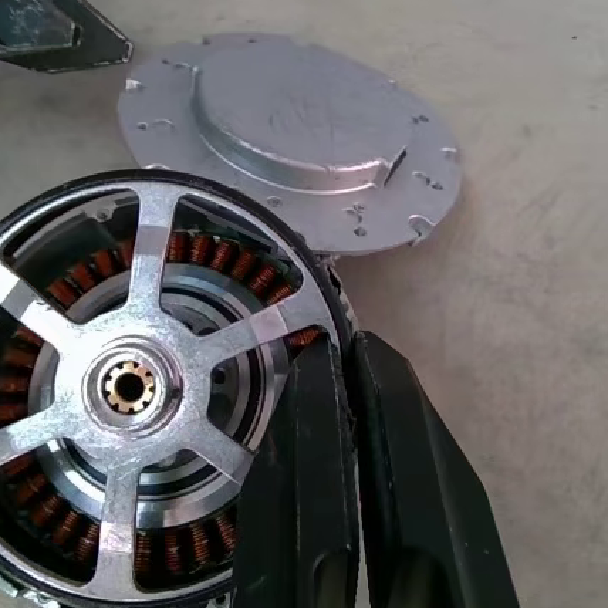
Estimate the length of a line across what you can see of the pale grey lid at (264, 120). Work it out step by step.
Physical size ≈ 9.2 cm
Opposite edges: (144, 61), (448, 211)
Size in the image = √((448 − 144)² + (211 − 61)²) = 339 px
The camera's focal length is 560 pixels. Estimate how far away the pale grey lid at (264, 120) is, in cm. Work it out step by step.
Depth = focal length × physical size ÷ size in the image = 560 × 9.2 ÷ 339 = 15.2 cm
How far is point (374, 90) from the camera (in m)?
0.158
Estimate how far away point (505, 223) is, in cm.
16.3
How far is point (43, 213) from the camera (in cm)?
9.6
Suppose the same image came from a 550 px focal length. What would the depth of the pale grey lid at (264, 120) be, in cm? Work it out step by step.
Depth = focal length × physical size ÷ size in the image = 550 × 9.2 ÷ 339 = 14.9 cm
